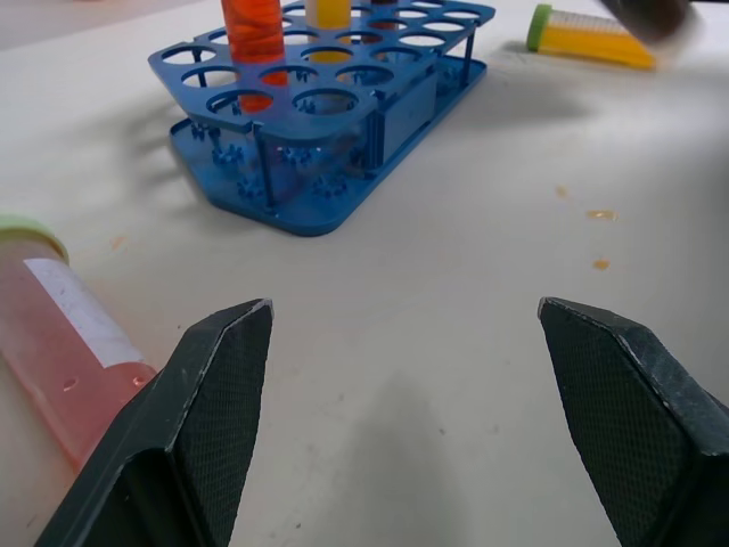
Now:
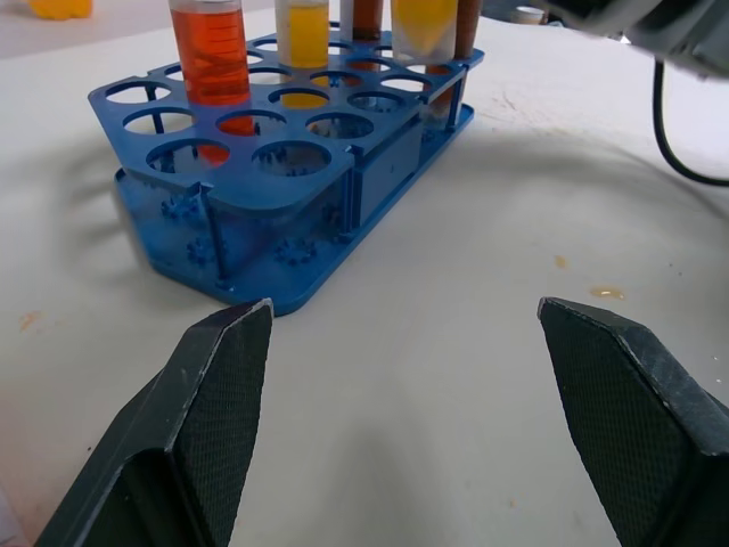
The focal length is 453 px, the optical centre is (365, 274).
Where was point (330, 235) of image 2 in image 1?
[358, 173]
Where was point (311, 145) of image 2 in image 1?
[340, 92]
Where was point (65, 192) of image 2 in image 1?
[128, 146]
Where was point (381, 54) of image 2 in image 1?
[398, 14]
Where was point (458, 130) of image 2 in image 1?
[472, 84]
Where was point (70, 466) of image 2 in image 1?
[166, 336]
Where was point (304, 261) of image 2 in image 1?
[337, 193]
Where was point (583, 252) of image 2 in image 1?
[582, 182]
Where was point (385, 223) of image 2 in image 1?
[405, 164]
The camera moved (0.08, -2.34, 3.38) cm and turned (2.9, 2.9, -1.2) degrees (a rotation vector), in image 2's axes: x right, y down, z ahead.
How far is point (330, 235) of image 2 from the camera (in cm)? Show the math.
Same point in image 1: (358, 173)
Lens distortion: small
With the camera's turn undone = (358, 173) rotated by (-2.9, -2.9, 1.2) degrees = (337, 196)
Parallax in y = 196 - 235 = -39 px
Pixels from centre = 196 - 274 = -78 px
Depth = (focal length × move down - pixels from centre × move ahead) / parallax = (453 × (-2.34) - (-78) × 3.38) / (-39) = (-1060.02 - (-263.64)) / (-39) = -796.38 / (-39) = 20.4 cm
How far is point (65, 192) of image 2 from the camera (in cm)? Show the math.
Same point in image 1: (128, 146)
Lens distortion: small
With the camera's turn undone = (128, 146) rotated by (-2.9, -2.9, 1.2) degrees = (104, 162)
Parallax in x = 104 - 65 = 39 px
Pixels from centre = 104 - 365 = -261 px
Depth = (focal length × move right - pixels from centre × move ahead) / parallax = (453 × 0.08 - (-261) × 3.38) / 39 = (36.24 - (-882.18)) / 39 = 918.42 / 39 = 23.5 cm
